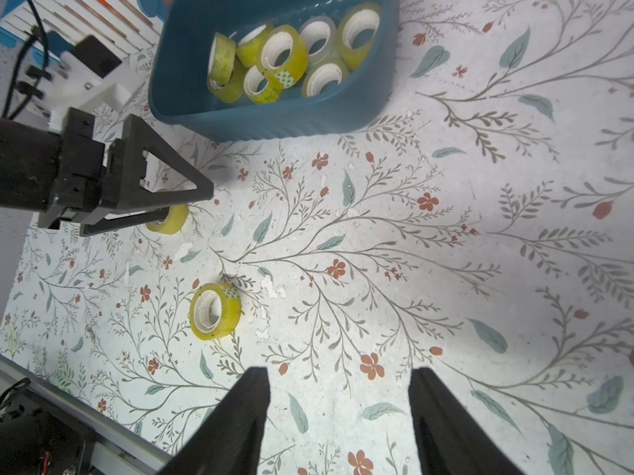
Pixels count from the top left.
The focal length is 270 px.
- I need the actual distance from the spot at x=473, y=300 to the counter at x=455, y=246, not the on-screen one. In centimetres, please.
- 4 cm
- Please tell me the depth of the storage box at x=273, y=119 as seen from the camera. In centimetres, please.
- 22 cm
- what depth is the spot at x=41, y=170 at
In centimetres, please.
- 20 cm
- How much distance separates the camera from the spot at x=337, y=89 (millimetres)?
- 173 mm
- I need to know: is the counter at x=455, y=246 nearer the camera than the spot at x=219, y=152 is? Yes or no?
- Yes
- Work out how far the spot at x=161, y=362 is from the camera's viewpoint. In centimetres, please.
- 30 cm
